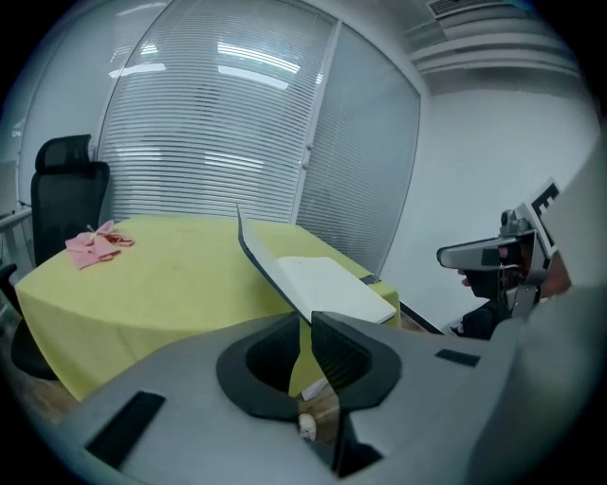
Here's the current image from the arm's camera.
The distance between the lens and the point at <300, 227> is 73 centimeters.
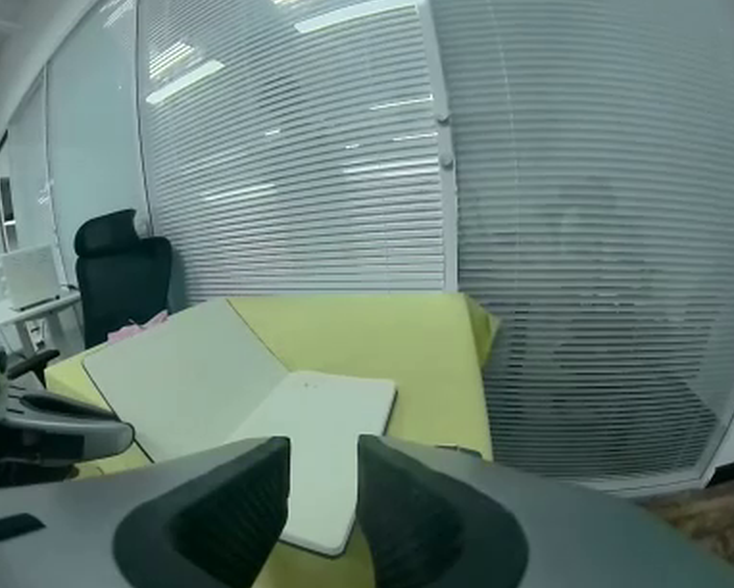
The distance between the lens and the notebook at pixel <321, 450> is 23 centimeters.
